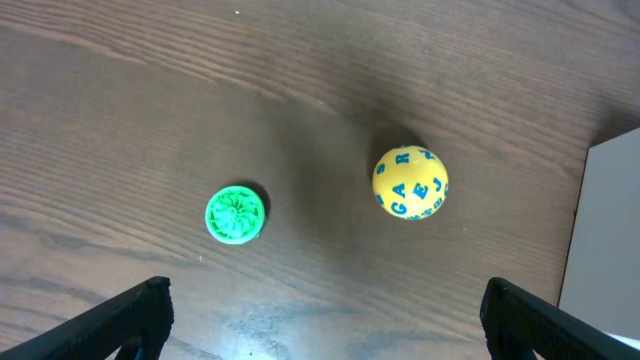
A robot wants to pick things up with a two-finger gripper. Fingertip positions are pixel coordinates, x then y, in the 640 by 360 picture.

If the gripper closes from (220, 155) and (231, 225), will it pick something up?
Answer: No

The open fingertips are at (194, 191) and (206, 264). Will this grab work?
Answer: No

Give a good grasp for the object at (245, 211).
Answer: [[215, 250], [260, 185]]

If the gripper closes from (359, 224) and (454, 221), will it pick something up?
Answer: No

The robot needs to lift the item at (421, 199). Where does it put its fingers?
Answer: [[375, 148], [437, 222]]

